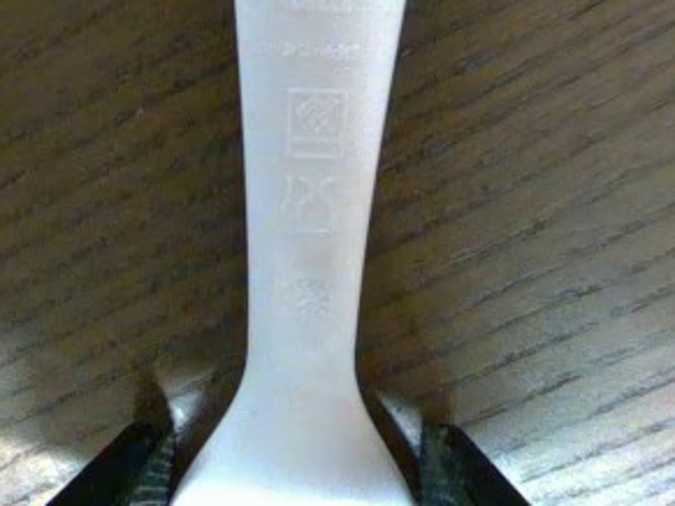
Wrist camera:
How far away does the spot at column 469, row 35 sit from the point where this was shot? Answer in centimetres. Reply in plain English.
Answer:
I'd say 7.6 cm.
depth from camera for the spot at column 42, row 472
Answer in centimetres. Reply in plain English.
Answer:
Estimated at 9.7 cm.
So how far away from us is the spot at column 42, row 395 in this picture? Answer in centimetres. Reply in plain English.
Answer:
The spot at column 42, row 395 sits about 9.2 cm away.
